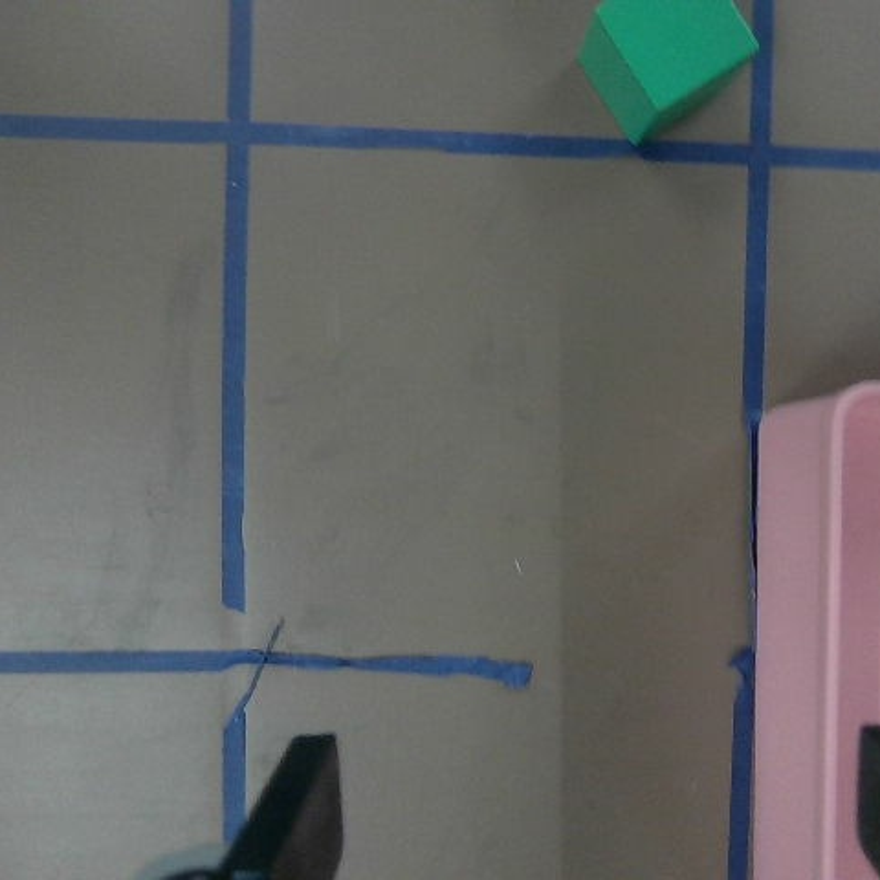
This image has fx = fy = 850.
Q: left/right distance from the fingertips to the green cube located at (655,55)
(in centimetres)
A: Right by 3.7 cm
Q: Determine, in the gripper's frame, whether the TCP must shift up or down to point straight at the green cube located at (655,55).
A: Up
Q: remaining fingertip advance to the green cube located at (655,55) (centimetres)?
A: 20.3 cm
